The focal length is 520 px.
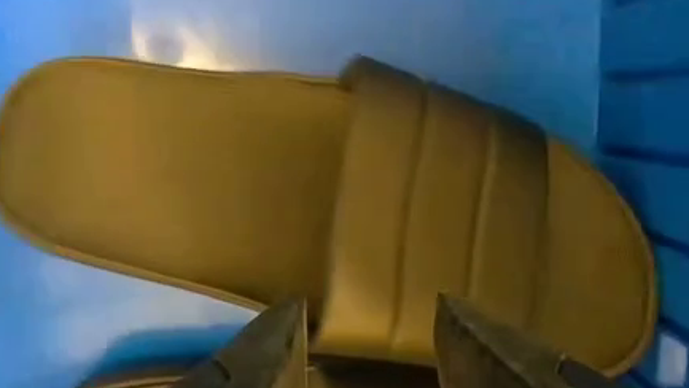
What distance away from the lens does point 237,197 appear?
214 millimetres

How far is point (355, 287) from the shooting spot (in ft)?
0.53

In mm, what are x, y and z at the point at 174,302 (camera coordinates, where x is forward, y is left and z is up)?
(237, 80, -51)

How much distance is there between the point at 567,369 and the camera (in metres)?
0.07

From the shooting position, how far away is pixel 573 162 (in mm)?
198

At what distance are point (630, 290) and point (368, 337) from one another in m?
0.11

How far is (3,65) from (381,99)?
0.17 metres

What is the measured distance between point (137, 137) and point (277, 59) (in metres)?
0.07

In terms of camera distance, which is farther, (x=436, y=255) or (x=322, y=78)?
(x=322, y=78)

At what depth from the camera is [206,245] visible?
8.42 inches

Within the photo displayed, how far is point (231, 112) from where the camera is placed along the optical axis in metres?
0.21

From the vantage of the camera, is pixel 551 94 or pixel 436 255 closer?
pixel 436 255

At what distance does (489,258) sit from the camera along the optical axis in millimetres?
173

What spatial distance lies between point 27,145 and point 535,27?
8.70 inches

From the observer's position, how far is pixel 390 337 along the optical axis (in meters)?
0.16

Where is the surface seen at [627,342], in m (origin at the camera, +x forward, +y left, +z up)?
(0.196, -0.108, -0.057)

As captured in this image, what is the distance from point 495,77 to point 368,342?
0.13 metres

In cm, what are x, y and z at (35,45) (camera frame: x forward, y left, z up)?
(21.9, 13.1, 6.3)

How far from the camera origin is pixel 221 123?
0.704 feet

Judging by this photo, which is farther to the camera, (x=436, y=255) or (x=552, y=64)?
(x=552, y=64)

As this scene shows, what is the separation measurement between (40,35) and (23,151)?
50mm
